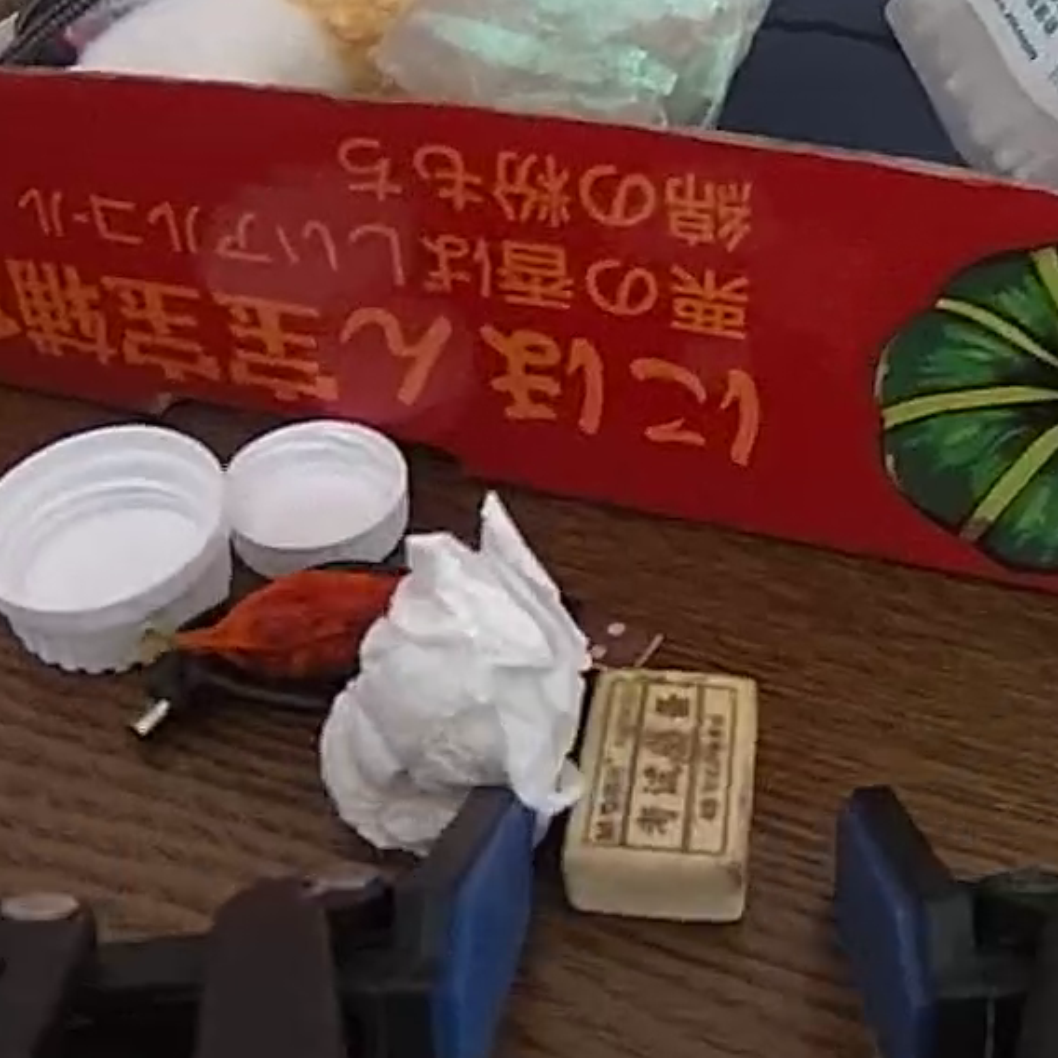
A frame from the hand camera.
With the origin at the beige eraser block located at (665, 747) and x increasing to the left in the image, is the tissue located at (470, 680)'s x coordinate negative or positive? positive
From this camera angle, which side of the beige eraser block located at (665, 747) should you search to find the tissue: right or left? left
